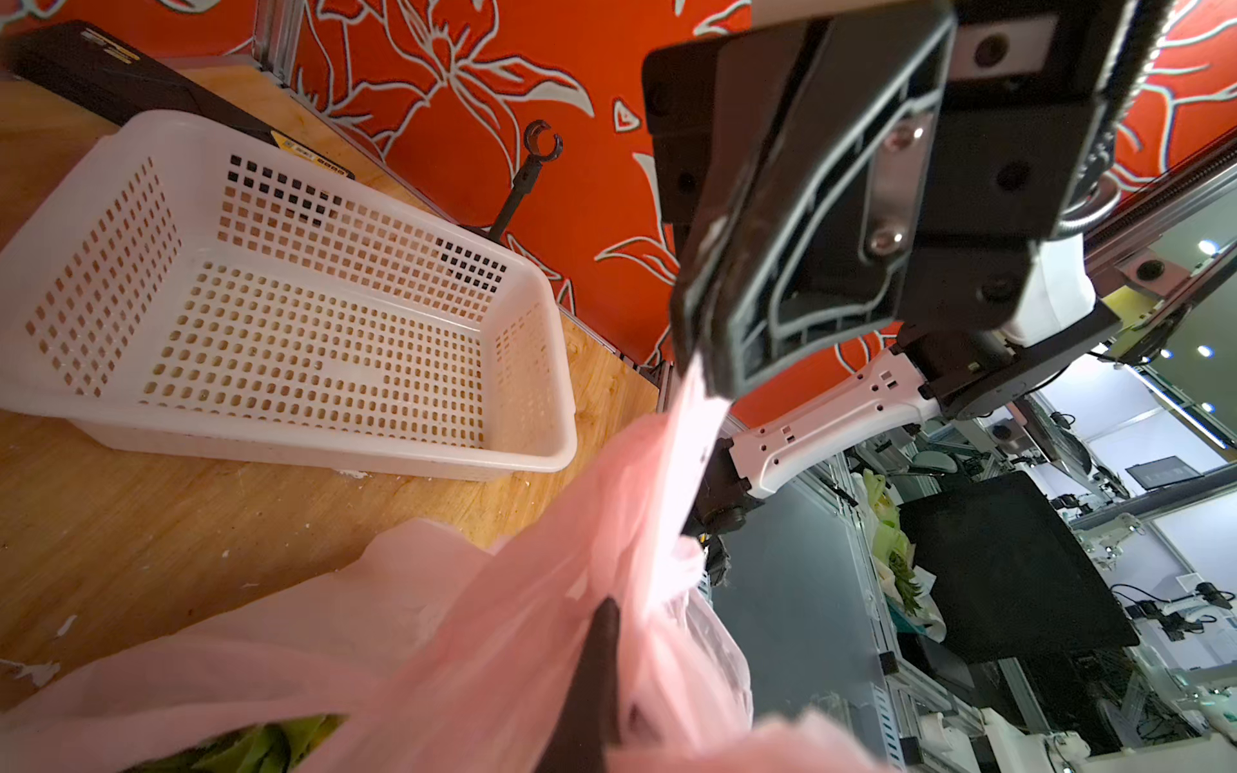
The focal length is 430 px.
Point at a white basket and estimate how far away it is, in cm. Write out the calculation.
Location: (238, 310)
Edge pixels: (278, 462), (305, 161)
Span in pixels = sqrt((305 - 278)^2 + (462 - 161)^2) = 302 px
True span ≈ 25.2 cm
Distance from the camera = focal length * true span / span in pixels = 430 * 25.2 / 302 = 35.9 cm
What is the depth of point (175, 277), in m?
0.362
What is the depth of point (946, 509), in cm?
144.5
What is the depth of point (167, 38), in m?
0.499
